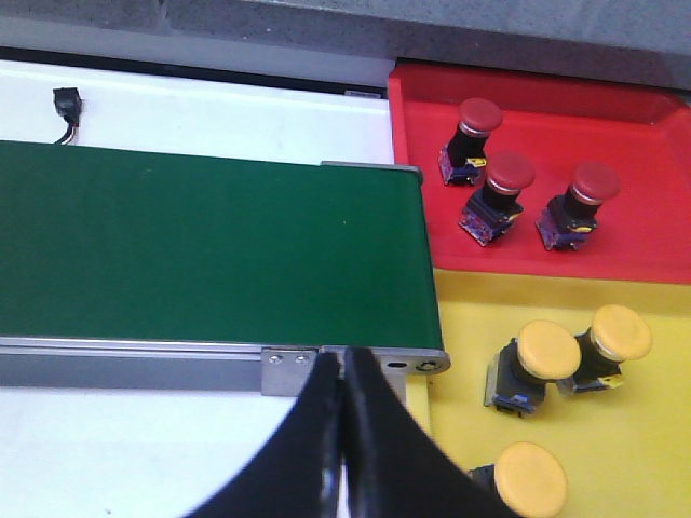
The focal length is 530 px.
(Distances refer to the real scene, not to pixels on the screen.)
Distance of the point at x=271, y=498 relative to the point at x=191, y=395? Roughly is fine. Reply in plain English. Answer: The distance separating the point at x=191, y=395 and the point at x=271, y=498 is roughly 313mm.
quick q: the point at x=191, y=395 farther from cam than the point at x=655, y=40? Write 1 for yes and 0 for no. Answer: 0
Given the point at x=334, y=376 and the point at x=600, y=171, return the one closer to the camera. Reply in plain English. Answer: Comparing how far the point at x=334, y=376 and the point at x=600, y=171 are from the camera, the nearer is the point at x=334, y=376.
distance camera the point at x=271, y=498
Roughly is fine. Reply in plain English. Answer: In camera coordinates, the point at x=271, y=498 has a depth of 64mm.
